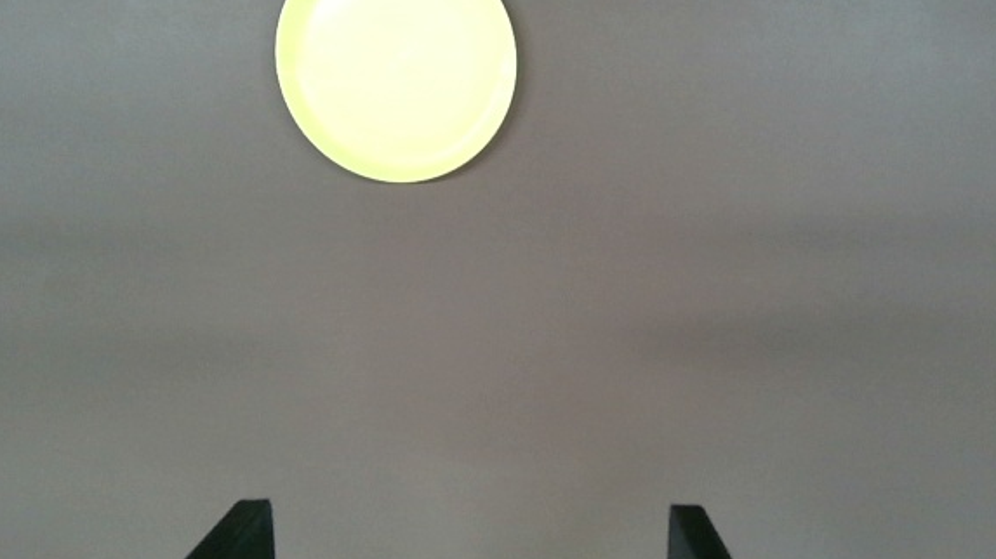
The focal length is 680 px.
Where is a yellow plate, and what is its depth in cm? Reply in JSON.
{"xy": [398, 54], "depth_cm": 52.7}
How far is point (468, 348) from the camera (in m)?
0.601
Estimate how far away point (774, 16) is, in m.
0.526
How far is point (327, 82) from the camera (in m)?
0.532
